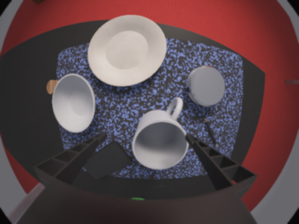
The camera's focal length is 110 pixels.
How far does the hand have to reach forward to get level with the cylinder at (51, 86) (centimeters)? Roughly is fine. 7
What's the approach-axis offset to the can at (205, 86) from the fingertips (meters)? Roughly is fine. 0.07
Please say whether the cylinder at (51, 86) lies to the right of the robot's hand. No
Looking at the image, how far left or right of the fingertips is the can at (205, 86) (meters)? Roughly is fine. 0.11 to the right
